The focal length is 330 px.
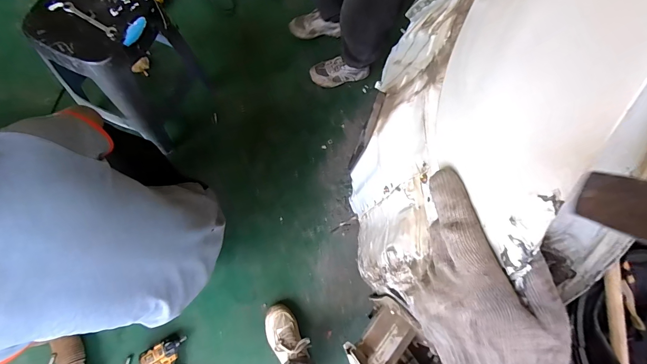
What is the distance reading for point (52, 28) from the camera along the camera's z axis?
83.1 cm

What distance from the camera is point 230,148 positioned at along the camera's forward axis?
1.280 meters

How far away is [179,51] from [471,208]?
1.106 metres

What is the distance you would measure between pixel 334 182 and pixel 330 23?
2.306 ft

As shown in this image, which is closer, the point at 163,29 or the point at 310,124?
the point at 163,29

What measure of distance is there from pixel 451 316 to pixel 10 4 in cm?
207.4

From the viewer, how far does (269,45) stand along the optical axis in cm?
134.5

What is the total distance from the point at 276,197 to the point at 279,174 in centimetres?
10.2

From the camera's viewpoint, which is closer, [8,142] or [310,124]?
[8,142]

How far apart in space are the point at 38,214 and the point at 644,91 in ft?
2.334

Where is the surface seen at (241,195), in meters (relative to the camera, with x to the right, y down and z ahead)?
(-0.310, 0.051, 1.216)

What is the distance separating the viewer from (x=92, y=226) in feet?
1.731

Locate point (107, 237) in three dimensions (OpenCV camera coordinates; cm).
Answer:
(-37.0, 9.5, 54.4)

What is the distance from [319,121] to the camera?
4.438 feet

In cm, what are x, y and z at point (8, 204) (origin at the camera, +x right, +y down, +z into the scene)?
(-45.2, 3.2, 44.6)

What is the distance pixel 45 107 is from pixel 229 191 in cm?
90.9

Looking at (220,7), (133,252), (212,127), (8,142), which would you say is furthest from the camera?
(220,7)

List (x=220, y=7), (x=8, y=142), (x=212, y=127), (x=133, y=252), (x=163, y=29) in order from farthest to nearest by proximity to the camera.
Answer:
(x=220, y=7) → (x=212, y=127) → (x=163, y=29) → (x=133, y=252) → (x=8, y=142)

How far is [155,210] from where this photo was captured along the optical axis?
621mm

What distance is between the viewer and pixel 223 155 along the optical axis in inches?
49.82

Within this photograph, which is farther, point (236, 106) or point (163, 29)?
point (236, 106)

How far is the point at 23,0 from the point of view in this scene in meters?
1.386

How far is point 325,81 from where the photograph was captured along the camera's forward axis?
1.378 m
